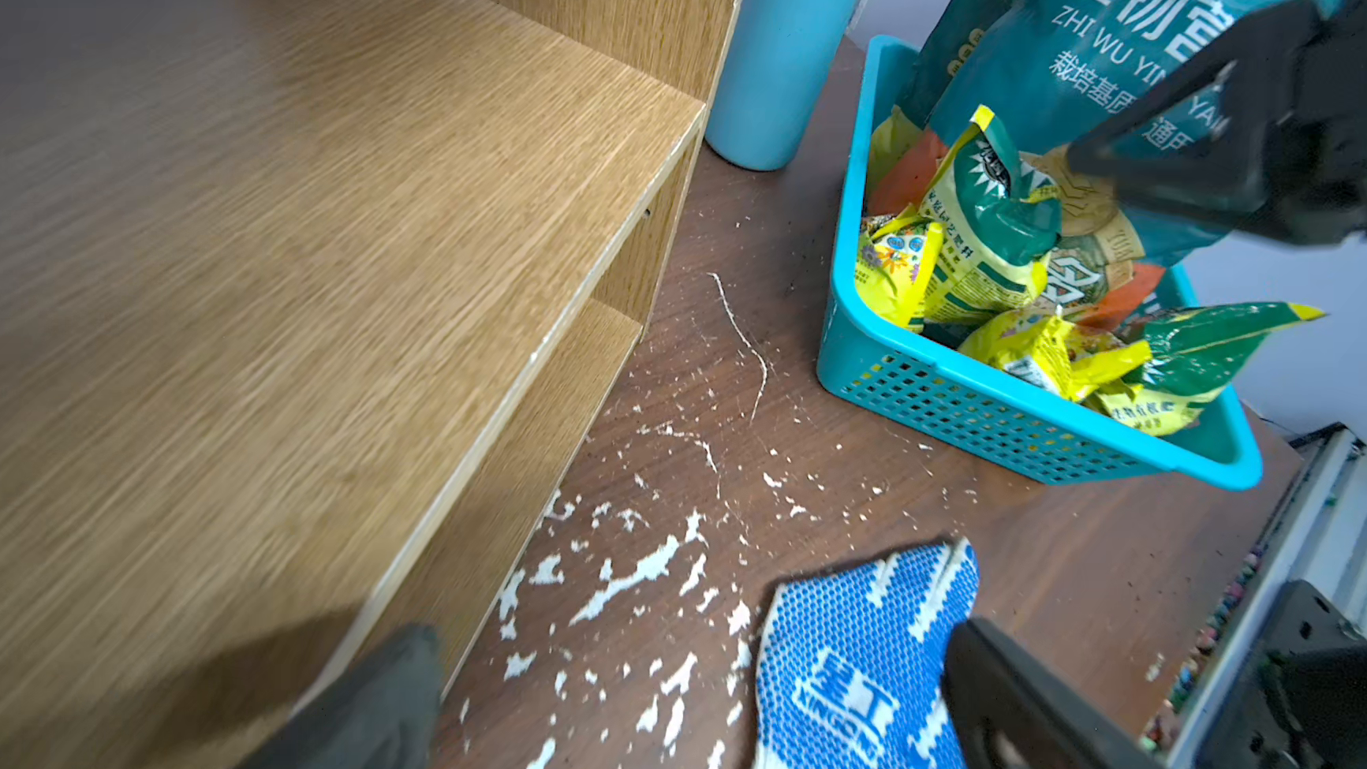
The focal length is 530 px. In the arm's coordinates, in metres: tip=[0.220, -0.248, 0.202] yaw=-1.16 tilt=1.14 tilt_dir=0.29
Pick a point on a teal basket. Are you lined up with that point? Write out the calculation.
Teal basket: pixel (910, 379)
Where the gripper would land if lowered vertically: (576, 728)
Offset right in the picture ≈ 0.176 m
Offset up in the picture ≈ 0.166 m
Picture right, in the arm's axes = (cos(yaw), sin(yaw)) = (cos(-1.16), sin(-1.16)) = (0.399, -0.917)
Picture up, in the arm's axes = (-sin(yaw), cos(yaw)) = (0.917, 0.399)
Move = offset right * picture right + offset up * picture up = 0.176 * (0.399, -0.917) + 0.166 * (0.917, 0.399) = (0.222, -0.095) m
Target = tip + move = (0.220, -0.248) + (0.222, -0.095) = (0.442, -0.343) m
Length of the move = sqrt(0.222^2 + (-0.095)^2) = 0.241 m
Lined up (within 0.02 m)? 0.241 >= 0.02, so no
